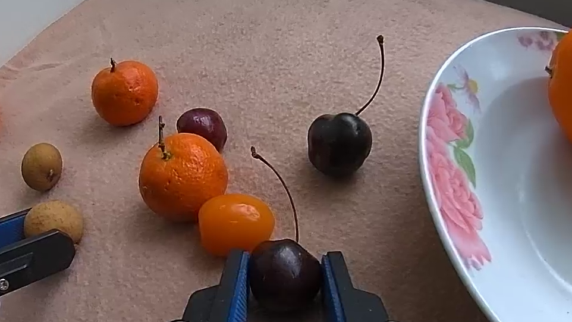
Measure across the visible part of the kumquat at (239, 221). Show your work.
Physical size ≈ 2.8 cm
Edges: (198, 230), (273, 215)
Size in the image = √((273 - 198)² + (230 - 215)²) = 76 px
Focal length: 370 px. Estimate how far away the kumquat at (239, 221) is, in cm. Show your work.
Distance = focal length · physical size / size in the image = 370 · 2.8 / 76 = 13.6 cm
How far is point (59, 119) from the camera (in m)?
0.22
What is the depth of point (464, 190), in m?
0.11
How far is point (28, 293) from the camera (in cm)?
14.1
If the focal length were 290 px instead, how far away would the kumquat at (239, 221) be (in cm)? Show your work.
Distance = focal length · physical size / size in the image = 290 · 2.8 / 76 = 10.7 cm
